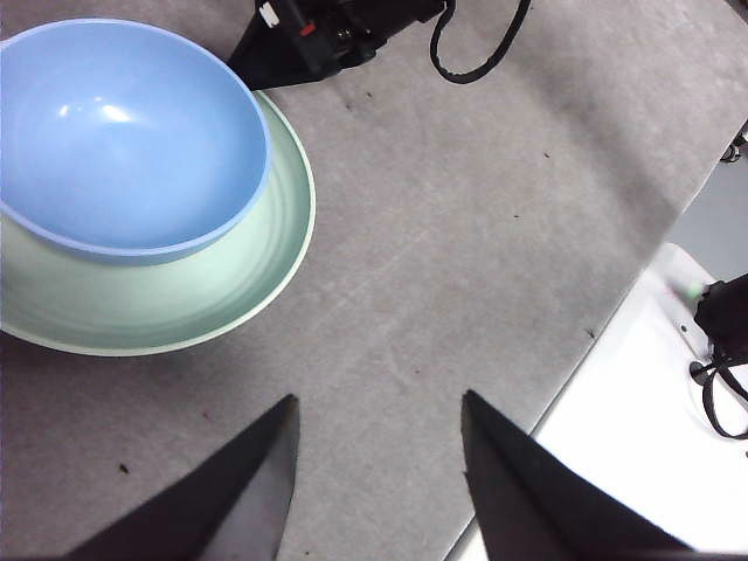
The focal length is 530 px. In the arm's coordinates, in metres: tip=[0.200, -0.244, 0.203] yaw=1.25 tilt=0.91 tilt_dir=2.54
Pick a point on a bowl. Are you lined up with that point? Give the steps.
Bowl: at (117, 130)
Spot straight below the gripper: (265, 501)
Gap right in the image: about -0.105 m
Gap up in the image: about 0.180 m
Image right, in the arm's axes = (cos(yaw), sin(yaw)) = (cos(1.25), sin(1.25)) = (0.315, 0.949)
Image up, in the arm's axes = (-sin(yaw), cos(yaw)) = (-0.949, 0.315)
Move = gap right * image right + gap up * image up = -0.105 * (0.315, 0.949) + 0.180 * (-0.949, 0.315) = (-0.204, -0.043) m
Goal = tip + move = (0.200, -0.244) + (-0.204, -0.043) = (-0.004, -0.287) m
Distance to move = sqrt((-0.204)^2 + (-0.043)^2) = 0.208 m
Lined up (within 0.02 m)? 0.208 >= 0.02, so no
